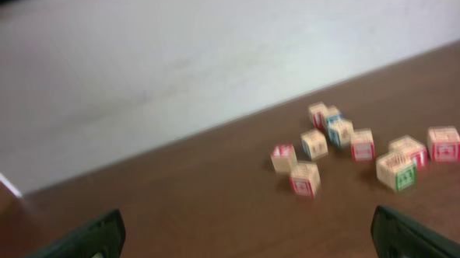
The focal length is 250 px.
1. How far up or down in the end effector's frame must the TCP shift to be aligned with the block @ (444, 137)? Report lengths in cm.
It's 7.6 cm down.
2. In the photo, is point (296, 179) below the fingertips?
No.
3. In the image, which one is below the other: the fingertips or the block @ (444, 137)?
In the image, the fingertips are below the block @ (444, 137).
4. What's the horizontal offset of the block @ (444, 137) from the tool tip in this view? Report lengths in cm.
24.8 cm right, roughly.
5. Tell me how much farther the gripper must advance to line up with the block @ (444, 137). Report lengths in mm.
About 213 mm.
